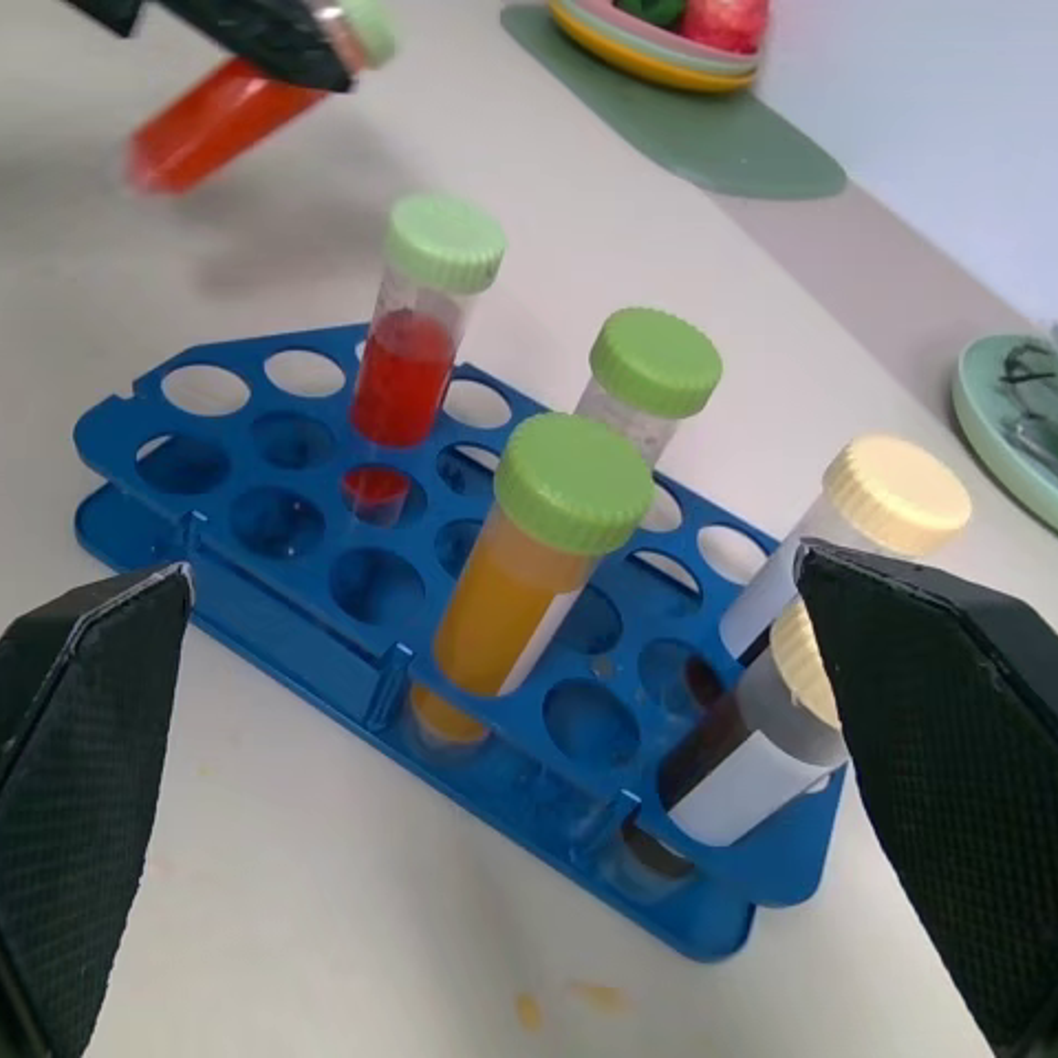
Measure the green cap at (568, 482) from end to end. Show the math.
True span ~ 3.3 cm
Opposite edges: (502, 456), (643, 512)
Span in the image = sqrt((643 - 502)**2 + (512 - 456)**2) = 152 px
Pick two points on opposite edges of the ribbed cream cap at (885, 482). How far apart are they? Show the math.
True span ~ 3.4 cm
Opposite edges: (845, 447), (949, 539)
Span in the image = sqrt((949 - 845)**2 + (539 - 447)**2) = 139 px
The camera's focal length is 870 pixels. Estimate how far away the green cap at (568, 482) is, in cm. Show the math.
Distance = focal length * true span / span in the image = 870 * 3.3 / 152 = 18.9 cm
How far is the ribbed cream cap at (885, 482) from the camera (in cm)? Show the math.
Distance = focal length * true span / span in the image = 870 * 3.4 / 139 = 21.3 cm
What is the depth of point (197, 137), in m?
0.307
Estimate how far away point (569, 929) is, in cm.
23.8
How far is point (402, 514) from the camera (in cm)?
27.6
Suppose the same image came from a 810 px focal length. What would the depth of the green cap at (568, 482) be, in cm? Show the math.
Distance = focal length * true span / span in the image = 810 * 3.3 / 152 = 17.6 cm
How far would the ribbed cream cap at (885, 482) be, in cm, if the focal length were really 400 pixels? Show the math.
Distance = focal length * true span / span in the image = 400 * 3.4 / 139 = 9.8 cm
